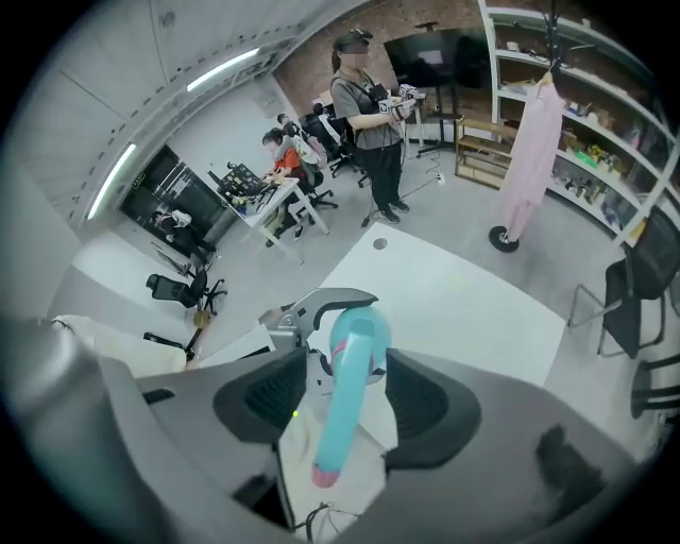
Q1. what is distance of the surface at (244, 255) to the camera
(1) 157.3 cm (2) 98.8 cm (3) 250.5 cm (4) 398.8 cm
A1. 3

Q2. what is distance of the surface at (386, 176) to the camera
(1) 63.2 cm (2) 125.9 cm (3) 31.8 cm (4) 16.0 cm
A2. 2

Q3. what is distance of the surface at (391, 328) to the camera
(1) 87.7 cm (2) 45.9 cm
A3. 2

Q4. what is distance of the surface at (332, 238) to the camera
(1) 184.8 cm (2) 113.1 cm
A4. 1

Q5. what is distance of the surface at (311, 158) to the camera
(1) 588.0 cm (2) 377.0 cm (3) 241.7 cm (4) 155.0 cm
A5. 4

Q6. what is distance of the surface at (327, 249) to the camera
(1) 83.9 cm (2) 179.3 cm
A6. 2

